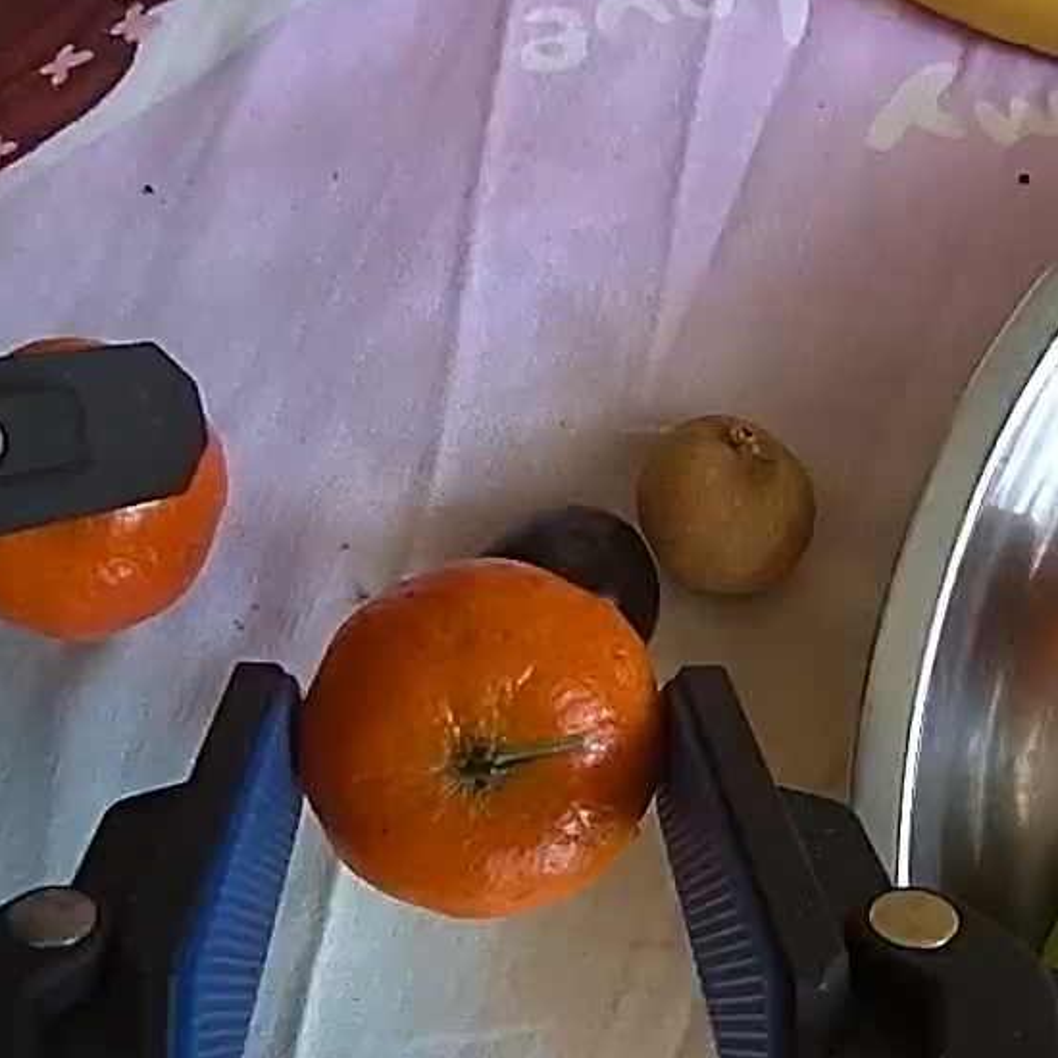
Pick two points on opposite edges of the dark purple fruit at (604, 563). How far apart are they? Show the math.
True span ≈ 2.2 cm
Endpoints: (525, 522), (660, 592)
Span in the image = √((660 - 525)² + (592 - 522)²) = 152 px
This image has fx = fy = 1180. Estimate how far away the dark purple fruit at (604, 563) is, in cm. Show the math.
Depth = focal length · true span / span in the image = 1180 · 2.2 / 152 = 17.1 cm
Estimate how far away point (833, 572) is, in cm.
17.4
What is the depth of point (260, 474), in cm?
19.2
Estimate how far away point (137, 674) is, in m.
0.182
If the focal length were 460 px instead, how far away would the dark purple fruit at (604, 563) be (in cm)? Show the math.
Depth = focal length · true span / span in the image = 460 · 2.2 / 152 = 6.7 cm
